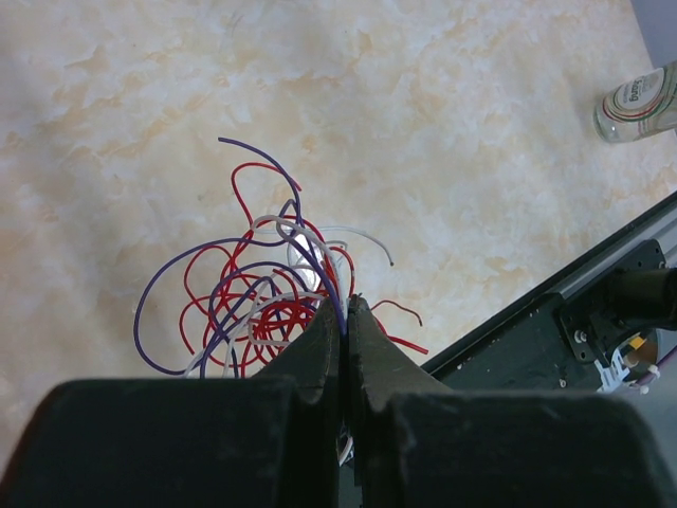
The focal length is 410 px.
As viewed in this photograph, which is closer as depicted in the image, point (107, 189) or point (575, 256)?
point (107, 189)

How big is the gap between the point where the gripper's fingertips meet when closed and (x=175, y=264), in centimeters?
17.7

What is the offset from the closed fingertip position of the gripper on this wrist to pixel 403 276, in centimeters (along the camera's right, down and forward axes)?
(5.0, 0.0, 20.8)

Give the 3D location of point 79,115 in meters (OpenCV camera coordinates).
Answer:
(-0.172, -0.090, 0.266)

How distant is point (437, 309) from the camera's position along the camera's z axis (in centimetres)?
36.9

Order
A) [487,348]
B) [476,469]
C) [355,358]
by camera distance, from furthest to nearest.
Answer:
1. [487,348]
2. [355,358]
3. [476,469]

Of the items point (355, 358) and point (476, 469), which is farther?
point (355, 358)

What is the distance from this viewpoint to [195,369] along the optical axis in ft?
0.919

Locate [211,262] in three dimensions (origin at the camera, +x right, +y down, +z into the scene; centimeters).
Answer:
(-9.4, 0.6, 29.2)

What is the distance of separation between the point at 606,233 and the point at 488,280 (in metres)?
0.193

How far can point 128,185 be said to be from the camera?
275 millimetres

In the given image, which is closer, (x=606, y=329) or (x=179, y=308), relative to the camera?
(x=179, y=308)

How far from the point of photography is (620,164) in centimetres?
50.0

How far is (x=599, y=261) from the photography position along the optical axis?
0.463 meters

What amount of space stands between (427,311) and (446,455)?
13.50 inches

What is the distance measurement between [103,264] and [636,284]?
1.589ft

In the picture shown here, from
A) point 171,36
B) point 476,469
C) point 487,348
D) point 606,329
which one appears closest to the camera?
point 476,469

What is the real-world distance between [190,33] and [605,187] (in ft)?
1.532

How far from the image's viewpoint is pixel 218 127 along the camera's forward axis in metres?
0.303

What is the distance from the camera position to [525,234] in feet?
1.385

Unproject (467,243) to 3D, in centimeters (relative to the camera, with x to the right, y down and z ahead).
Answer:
(11.6, -1.0, 39.0)

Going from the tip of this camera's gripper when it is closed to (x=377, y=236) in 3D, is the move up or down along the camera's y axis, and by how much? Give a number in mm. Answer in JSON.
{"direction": "up", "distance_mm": 34}

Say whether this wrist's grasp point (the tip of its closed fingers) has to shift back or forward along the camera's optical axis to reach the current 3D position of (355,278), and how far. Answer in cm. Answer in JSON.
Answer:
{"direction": "forward", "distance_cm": 18.8}

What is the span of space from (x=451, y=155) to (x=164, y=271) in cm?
27.1

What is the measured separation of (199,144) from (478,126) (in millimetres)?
267

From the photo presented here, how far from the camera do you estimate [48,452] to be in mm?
31

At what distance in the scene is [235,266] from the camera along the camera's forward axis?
29.4cm
